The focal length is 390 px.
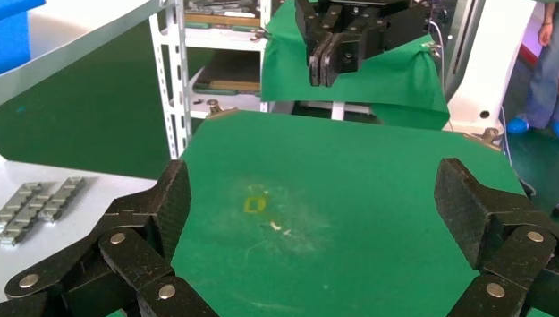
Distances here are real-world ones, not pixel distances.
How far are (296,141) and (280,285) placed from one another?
36.0cm

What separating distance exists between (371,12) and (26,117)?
8.072 ft

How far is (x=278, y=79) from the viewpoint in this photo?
1.446m

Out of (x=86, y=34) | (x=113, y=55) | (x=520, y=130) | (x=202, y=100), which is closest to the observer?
(x=86, y=34)

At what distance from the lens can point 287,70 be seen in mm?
1435

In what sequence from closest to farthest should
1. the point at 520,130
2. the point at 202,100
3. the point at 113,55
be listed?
the point at 202,100, the point at 520,130, the point at 113,55

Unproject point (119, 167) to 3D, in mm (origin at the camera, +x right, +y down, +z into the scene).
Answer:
(-785, 45, 1917)

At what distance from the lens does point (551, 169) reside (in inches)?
85.07

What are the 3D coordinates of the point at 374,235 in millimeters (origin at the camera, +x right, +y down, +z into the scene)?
(142, 115, 586)

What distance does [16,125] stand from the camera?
2175 millimetres

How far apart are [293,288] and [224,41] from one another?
4.444 feet

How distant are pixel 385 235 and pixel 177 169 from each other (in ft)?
1.633

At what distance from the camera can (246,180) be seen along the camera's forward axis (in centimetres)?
67.9

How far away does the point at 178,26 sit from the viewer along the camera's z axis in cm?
59.9

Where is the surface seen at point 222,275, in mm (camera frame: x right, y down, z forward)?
(-74, 150, 508)

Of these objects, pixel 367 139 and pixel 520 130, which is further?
pixel 520 130

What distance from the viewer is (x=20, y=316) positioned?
8.4 centimetres

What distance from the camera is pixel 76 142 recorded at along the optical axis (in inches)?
81.67

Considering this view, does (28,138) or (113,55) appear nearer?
(28,138)

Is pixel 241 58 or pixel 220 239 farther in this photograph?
pixel 241 58

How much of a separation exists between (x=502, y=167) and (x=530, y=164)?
1758mm

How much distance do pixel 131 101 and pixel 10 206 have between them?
1905 mm

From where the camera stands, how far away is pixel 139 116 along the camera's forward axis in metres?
2.322
